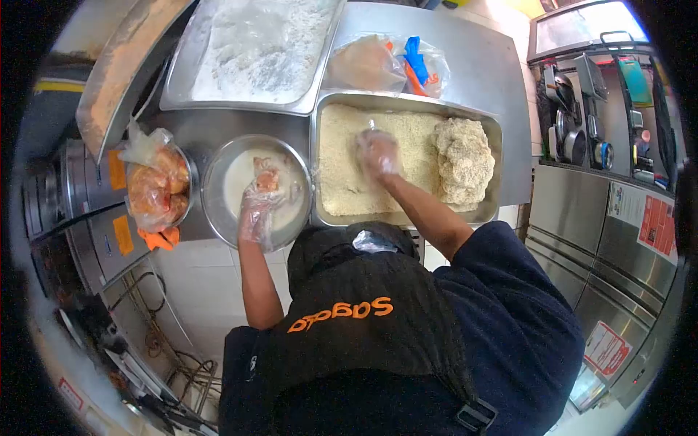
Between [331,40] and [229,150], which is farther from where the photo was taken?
[229,150]

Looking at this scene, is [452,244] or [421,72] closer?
[452,244]

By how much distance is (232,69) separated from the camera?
358 mm

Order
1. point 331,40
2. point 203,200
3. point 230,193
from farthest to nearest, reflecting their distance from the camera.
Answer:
point 230,193 → point 203,200 → point 331,40

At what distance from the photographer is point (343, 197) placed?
566mm

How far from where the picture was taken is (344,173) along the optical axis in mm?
548

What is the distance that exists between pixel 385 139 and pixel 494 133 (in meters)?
0.36

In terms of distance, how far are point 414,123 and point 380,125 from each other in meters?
0.09

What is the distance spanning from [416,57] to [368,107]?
7.52 inches

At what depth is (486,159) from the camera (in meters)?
0.45

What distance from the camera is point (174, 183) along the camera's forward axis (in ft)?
1.41

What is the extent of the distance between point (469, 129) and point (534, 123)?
1741 mm

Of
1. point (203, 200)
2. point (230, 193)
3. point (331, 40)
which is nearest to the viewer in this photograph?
point (331, 40)

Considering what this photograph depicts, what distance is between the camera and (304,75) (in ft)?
1.27

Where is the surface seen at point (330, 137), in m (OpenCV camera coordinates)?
(-0.051, -0.186, 0.513)

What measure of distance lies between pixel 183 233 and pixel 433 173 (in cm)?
226.5

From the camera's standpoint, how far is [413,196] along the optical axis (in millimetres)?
426

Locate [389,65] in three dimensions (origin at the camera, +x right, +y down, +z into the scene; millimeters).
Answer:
(70, -280, 348)

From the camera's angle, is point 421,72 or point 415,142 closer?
point 421,72

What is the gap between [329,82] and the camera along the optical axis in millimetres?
475

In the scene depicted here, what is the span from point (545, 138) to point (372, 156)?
76.83 inches

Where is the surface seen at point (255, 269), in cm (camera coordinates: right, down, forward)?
(-19.2, 10.8, 40.6)

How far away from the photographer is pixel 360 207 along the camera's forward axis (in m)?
0.58
